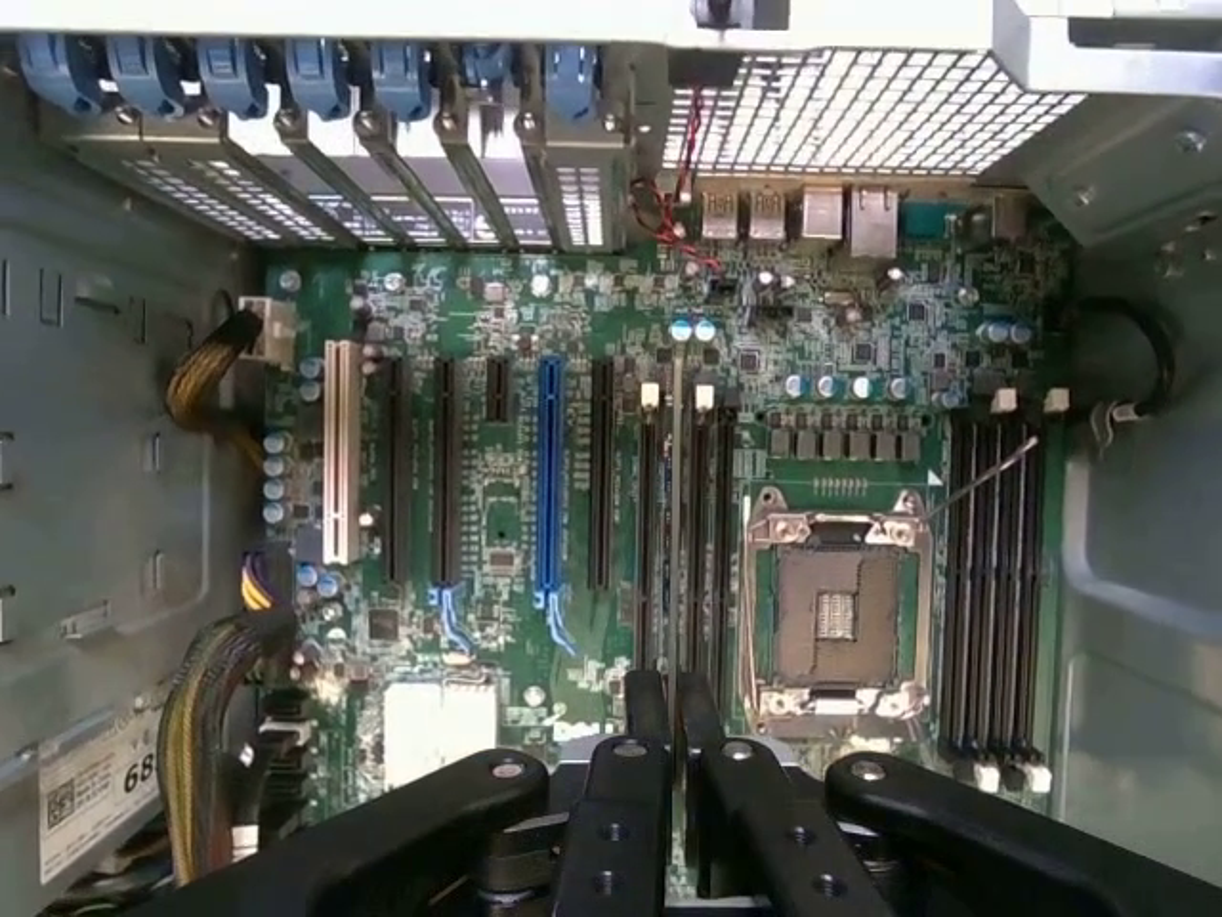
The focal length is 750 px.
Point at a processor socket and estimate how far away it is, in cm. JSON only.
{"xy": [835, 614], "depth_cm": 30.1}
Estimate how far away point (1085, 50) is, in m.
0.16
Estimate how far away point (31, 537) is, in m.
0.19
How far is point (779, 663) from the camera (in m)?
0.30
